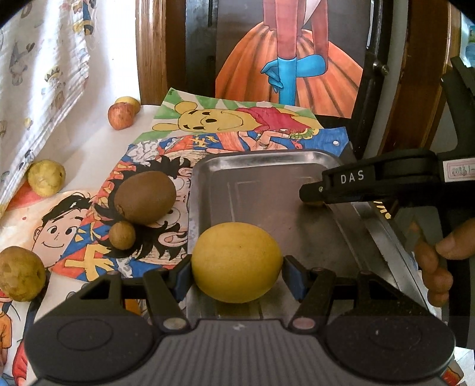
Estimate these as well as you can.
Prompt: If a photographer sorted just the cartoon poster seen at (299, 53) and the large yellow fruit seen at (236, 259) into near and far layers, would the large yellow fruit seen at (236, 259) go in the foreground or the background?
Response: the foreground

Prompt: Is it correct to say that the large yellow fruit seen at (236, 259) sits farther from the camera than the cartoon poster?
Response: no

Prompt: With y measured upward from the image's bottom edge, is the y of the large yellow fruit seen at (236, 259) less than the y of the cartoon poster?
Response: yes

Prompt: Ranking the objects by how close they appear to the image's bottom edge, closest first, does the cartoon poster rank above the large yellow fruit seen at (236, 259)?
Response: no

